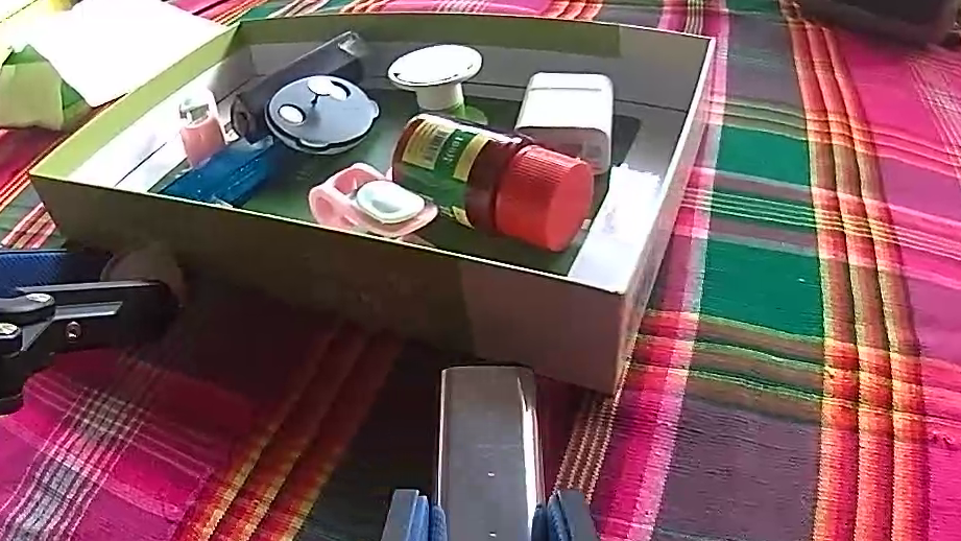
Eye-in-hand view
Query: 7 cm wide hole, the red-capped jar @ [486, 179] pass or not
Result: yes
Query: Find the distance between the plaid cloth @ [928, 415] and the red-capped jar @ [486, 179]. Answer in a sentence.
Result: The distance of the plaid cloth @ [928, 415] from the red-capped jar @ [486, 179] is about 14 cm.
Query: longest dimension the red-capped jar @ [486, 179]
Answer in a sentence.
Result: Tip to tip, the red-capped jar @ [486, 179] measures about 6 cm.
Query: Estimate how far from the lens the red-capped jar @ [486, 179] is. Answer in a sentence.
Result: From the lens, the red-capped jar @ [486, 179] is about 18 cm away.
